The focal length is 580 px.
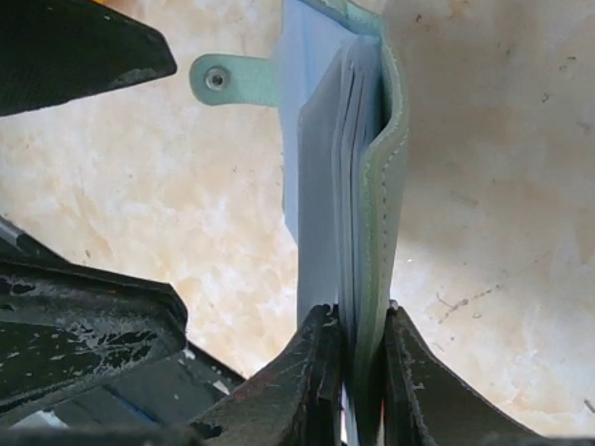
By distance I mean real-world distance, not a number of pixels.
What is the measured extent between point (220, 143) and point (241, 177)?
2.2 centimetres

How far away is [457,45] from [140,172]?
0.202 meters

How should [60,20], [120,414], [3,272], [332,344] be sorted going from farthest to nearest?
[120,414]
[60,20]
[332,344]
[3,272]

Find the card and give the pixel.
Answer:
(325,180)

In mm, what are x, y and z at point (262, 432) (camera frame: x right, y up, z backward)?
(-4, -26, -73)

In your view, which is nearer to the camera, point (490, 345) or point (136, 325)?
point (136, 325)

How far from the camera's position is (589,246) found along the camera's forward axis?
0.195m

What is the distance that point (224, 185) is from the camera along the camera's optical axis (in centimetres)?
30.5

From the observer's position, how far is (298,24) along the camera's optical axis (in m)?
0.192

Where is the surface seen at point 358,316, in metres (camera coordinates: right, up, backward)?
(0.013, -0.019, -0.115)

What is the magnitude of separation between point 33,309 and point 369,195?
0.061 m

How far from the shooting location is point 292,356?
0.344ft

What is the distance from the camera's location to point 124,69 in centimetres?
16.2

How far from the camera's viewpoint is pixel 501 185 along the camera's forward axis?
21.3 cm

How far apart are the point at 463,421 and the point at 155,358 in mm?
56

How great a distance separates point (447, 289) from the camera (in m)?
0.233

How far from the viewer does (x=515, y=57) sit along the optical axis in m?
0.202

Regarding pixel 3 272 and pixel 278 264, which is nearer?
pixel 3 272
